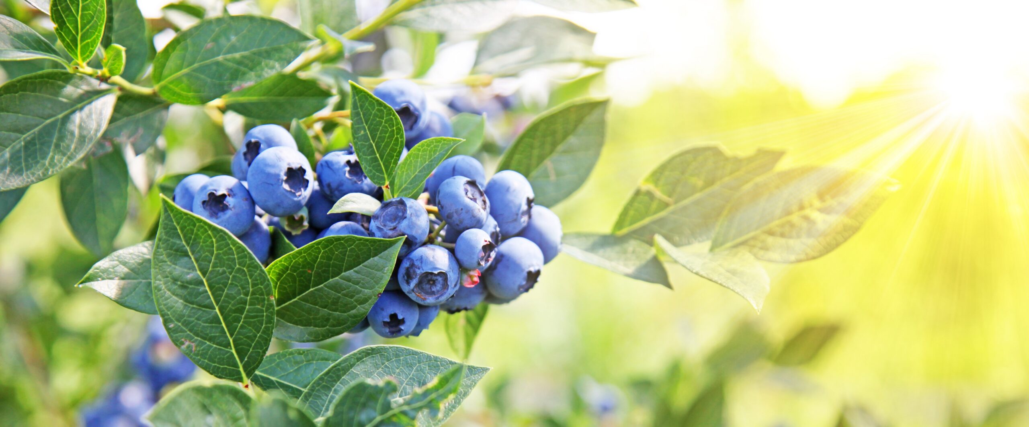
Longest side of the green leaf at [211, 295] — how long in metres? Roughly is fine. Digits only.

0.04

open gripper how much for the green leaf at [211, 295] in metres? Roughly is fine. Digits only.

0.02

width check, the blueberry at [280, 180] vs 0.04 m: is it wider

Nope

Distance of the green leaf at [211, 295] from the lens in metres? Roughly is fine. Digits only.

0.13

